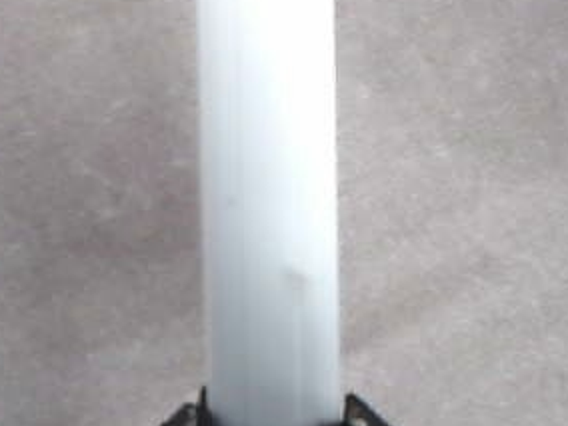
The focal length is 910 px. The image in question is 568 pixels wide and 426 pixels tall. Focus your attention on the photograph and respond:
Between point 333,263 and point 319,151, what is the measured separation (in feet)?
0.048

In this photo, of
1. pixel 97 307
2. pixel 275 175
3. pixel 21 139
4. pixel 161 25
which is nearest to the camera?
pixel 275 175

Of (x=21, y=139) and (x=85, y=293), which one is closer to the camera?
(x=85, y=293)

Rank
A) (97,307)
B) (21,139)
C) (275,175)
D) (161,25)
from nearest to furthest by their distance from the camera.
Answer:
(275,175)
(97,307)
(21,139)
(161,25)

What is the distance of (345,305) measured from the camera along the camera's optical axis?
0.343m

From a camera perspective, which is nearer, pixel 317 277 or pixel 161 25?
pixel 317 277

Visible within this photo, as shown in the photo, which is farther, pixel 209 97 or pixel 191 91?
pixel 191 91

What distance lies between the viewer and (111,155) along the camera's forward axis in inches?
14.07

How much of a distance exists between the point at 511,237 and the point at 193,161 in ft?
0.425

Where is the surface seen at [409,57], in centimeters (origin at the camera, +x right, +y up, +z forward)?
(5.3, 6.6, 38.8)

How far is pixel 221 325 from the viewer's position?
11.6 cm

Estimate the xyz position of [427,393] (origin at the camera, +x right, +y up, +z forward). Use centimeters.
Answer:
(5.3, -6.6, 33.2)

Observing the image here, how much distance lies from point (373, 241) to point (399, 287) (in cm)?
2.1

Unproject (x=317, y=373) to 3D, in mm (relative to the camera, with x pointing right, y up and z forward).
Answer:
(4, -20, 115)

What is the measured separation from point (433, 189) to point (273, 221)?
0.259 m

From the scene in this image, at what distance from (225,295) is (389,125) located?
0.880 feet

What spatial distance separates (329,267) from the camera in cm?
11.6

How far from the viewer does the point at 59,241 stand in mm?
342

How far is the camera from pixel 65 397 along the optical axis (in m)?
0.319

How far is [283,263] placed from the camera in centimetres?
11.3

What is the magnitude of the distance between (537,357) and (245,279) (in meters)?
0.253

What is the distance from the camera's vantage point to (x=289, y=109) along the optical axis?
0.372 feet

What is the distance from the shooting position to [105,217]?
347 millimetres
